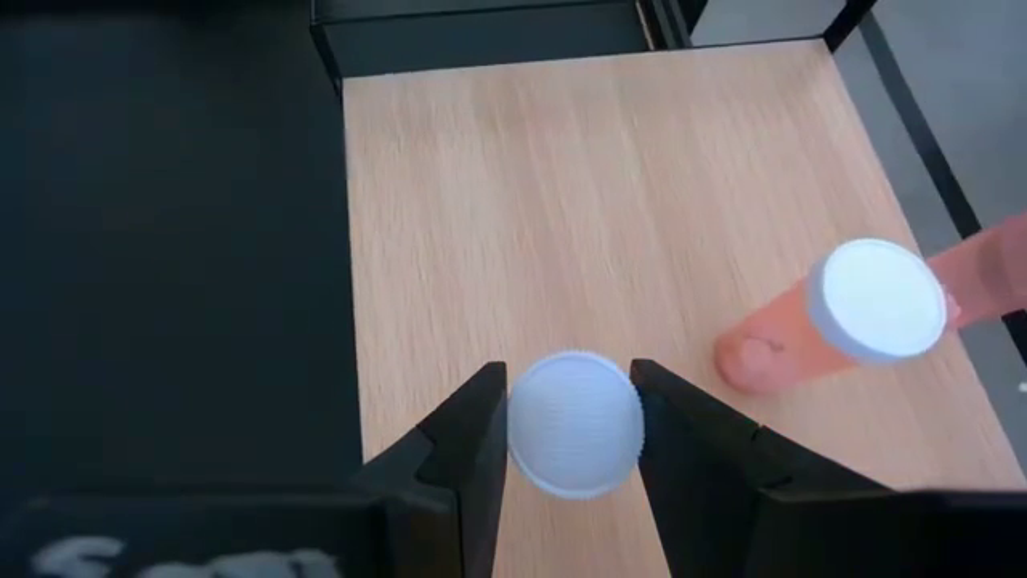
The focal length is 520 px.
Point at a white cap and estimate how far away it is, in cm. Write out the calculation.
Pixel: (575, 434)
Endpoints: (575, 352), (575, 498)
Span in the image = 498 - 352 = 146 px
True span ≈ 2.6 cm
Distance = focal length × true span / span in the image = 520 × 2.6 / 146 = 9.3 cm
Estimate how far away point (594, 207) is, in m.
0.170
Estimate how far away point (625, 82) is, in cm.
18.6
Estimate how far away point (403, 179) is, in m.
0.169
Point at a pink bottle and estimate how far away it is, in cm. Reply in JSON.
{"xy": [857, 315], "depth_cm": 10.1}
